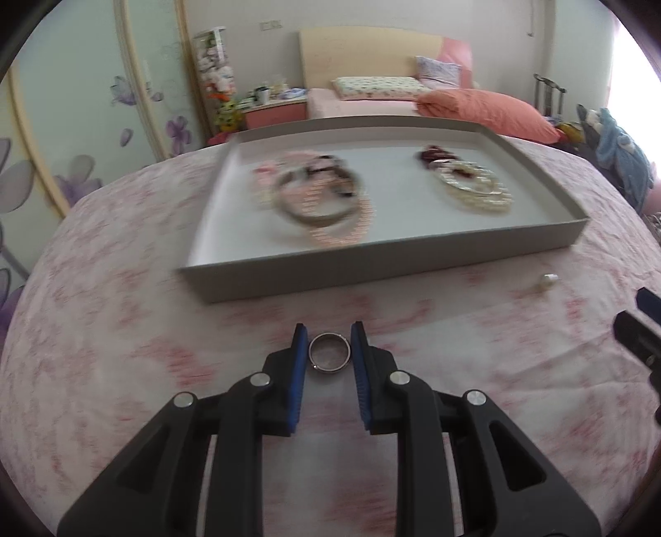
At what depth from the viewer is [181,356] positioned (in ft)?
0.410

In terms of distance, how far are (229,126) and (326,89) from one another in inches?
32.07

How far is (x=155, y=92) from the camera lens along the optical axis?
3.144 feet

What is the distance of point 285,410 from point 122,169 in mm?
1330

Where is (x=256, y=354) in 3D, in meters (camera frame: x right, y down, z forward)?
(-0.039, 0.045, 0.126)

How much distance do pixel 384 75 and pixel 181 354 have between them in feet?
7.409

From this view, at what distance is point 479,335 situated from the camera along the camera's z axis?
0.403ft

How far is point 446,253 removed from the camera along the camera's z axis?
13.6cm

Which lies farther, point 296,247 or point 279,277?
point 296,247

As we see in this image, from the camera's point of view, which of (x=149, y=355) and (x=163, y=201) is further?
(x=163, y=201)

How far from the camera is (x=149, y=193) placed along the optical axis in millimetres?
255

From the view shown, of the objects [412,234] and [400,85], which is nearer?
[412,234]

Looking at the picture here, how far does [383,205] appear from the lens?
19.6 cm

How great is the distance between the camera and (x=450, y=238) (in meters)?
0.125

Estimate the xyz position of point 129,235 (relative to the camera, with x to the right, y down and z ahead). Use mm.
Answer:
(-210, -36, 204)

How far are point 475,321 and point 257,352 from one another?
0.124 metres

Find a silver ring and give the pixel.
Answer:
(329, 352)

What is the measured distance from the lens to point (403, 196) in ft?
0.665
